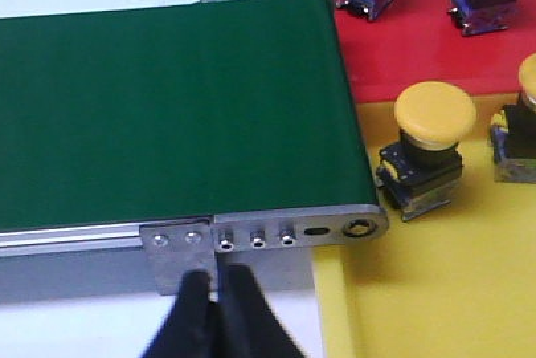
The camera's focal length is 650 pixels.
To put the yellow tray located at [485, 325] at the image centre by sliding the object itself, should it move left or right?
left

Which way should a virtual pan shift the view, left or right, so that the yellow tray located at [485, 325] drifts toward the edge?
left

